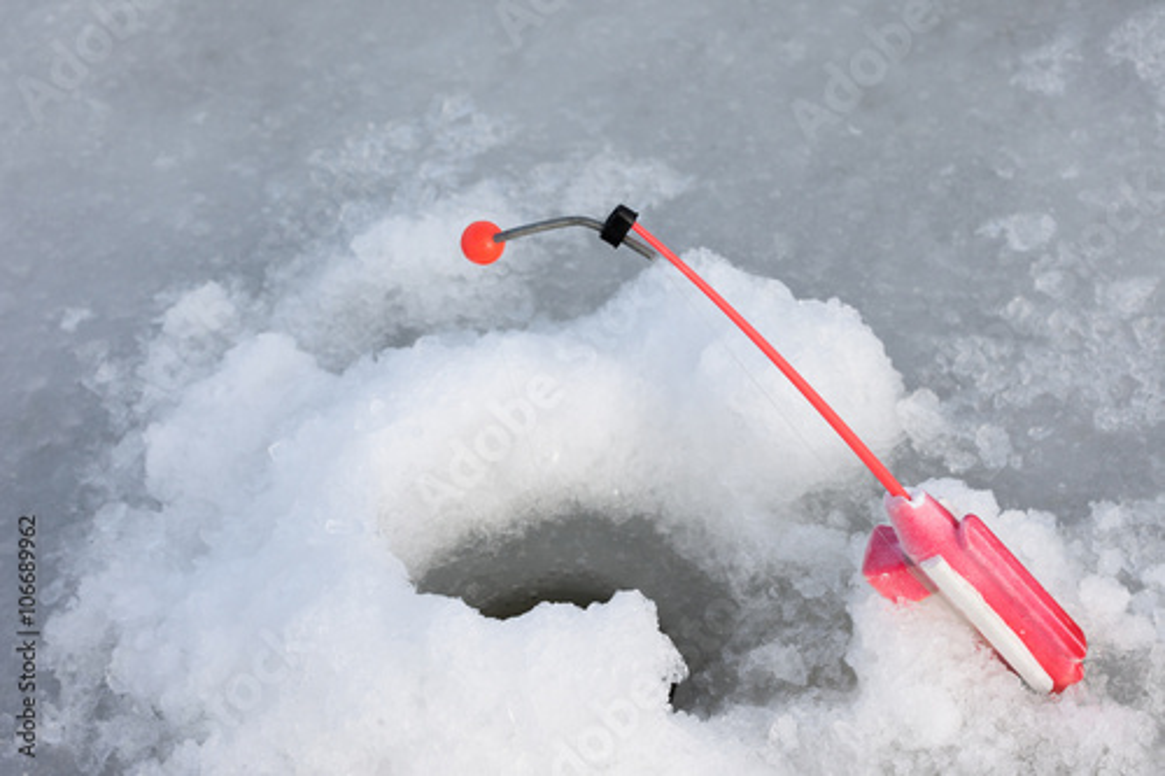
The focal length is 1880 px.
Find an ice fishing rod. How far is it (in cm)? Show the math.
Pixel: (909, 513)
Edges: (471, 224), (1082, 676)
Size in pixels = √((1082 - 471)² + (676 - 224)²) = 760 px
Real size ≈ 27.0 cm
Depth = focal length · real size / size in pixels = 1880 · 27.0 / 760 = 66.8 cm
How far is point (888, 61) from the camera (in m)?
0.89
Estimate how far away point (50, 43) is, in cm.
94.2
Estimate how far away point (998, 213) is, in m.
0.82
